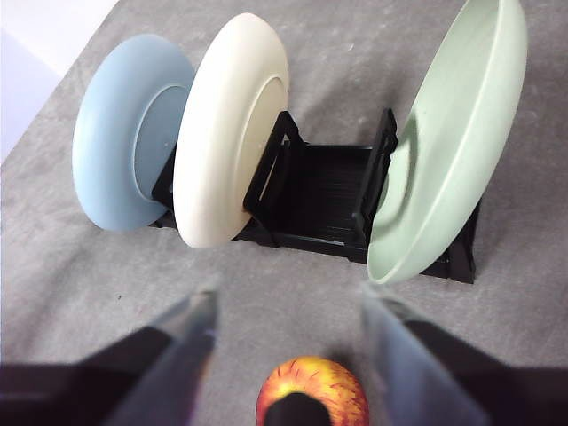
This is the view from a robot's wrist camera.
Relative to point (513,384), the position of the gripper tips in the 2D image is higher.
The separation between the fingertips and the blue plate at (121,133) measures 25.5 centimetres.
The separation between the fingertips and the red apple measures 15.0 centimetres.
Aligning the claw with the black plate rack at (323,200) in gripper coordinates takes 3.3 centimetres right and 6.0 centimetres down.
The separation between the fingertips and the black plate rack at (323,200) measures 26.6 centimetres.
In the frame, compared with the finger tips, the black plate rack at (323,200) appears higher.
